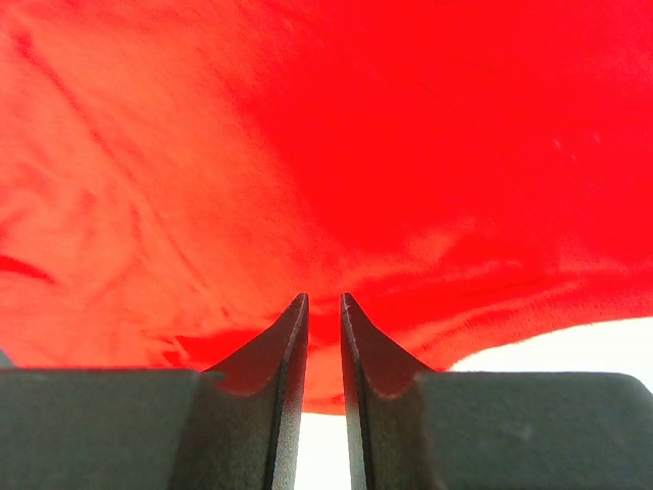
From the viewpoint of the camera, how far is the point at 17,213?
214 millimetres

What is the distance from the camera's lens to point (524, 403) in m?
0.03

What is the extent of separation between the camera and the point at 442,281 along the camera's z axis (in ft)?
0.58

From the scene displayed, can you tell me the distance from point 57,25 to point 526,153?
175 millimetres

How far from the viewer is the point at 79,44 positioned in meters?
0.15

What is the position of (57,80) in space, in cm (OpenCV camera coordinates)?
(-10.9, -6.8, 16.0)

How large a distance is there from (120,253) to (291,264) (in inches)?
3.79

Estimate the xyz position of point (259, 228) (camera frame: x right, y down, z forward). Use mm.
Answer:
(-31, -10, 184)

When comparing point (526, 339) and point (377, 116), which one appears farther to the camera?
point (526, 339)

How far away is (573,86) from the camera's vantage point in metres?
0.12

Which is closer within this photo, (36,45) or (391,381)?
(391,381)

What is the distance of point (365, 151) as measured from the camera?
148 millimetres

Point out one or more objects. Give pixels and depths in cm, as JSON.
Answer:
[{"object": "red cloth", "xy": [327, 153], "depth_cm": 15.1}]

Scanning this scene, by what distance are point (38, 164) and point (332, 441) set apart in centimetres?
25.7

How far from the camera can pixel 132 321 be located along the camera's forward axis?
0.825 feet

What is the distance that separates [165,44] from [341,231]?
0.10 m

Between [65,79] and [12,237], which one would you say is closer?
[65,79]

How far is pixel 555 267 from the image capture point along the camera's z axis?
16.0cm
